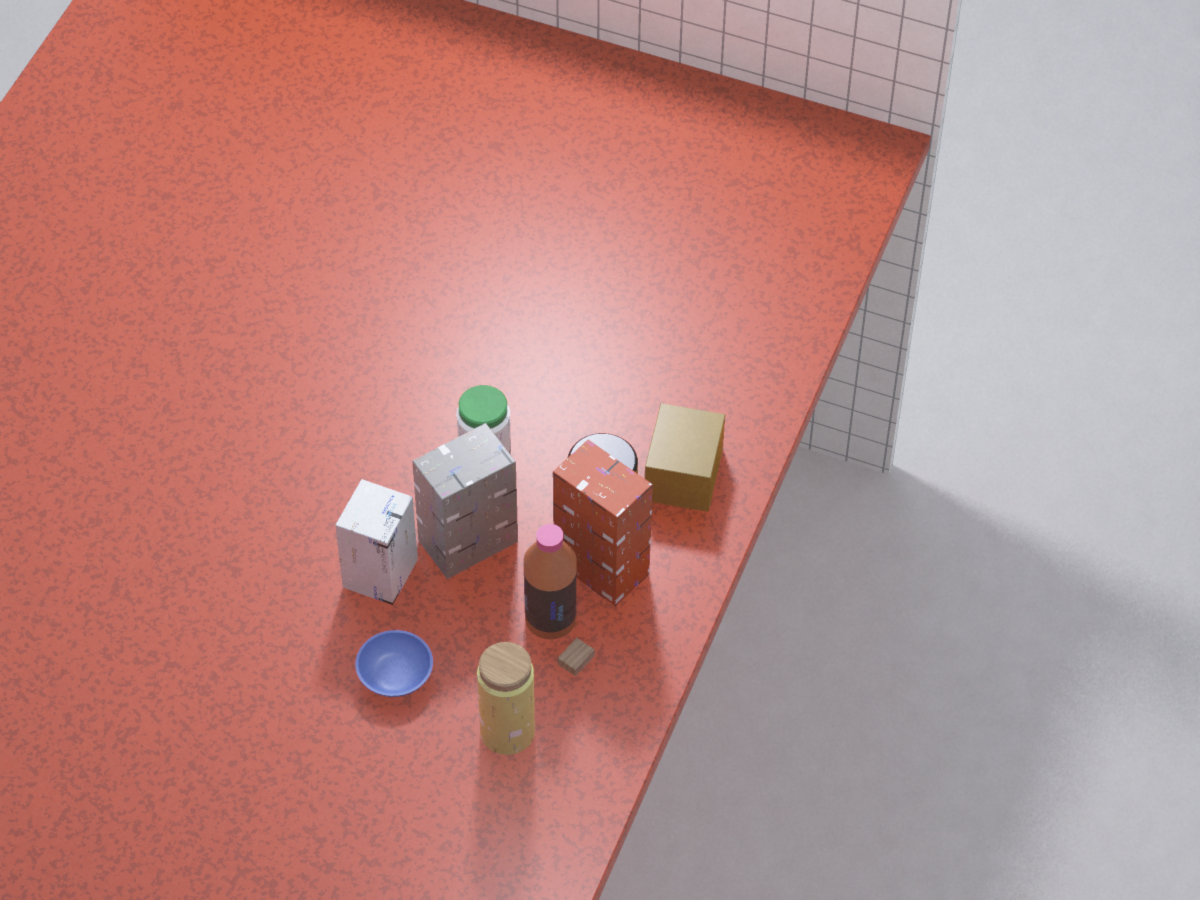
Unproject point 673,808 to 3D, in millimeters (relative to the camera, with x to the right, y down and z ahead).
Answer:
(103, 504, 4091)

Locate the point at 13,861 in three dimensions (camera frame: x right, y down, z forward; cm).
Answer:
(-64.2, 45.1, 318.4)

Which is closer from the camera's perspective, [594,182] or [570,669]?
[570,669]

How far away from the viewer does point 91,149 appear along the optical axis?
149.76 inches

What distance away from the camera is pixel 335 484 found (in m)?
3.487

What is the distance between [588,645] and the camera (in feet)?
10.950

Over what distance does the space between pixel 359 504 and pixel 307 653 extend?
7.32 inches

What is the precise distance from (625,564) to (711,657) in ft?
3.048

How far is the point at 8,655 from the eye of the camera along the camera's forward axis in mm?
3341

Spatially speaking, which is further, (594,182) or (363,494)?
(594,182)

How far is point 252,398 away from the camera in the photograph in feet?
11.690

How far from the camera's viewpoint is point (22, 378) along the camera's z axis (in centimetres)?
357.9

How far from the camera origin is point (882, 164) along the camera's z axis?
379.7cm

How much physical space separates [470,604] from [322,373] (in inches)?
15.35

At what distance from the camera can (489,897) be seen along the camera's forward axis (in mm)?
3162

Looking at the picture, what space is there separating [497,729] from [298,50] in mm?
1132

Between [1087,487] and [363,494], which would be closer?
[363,494]
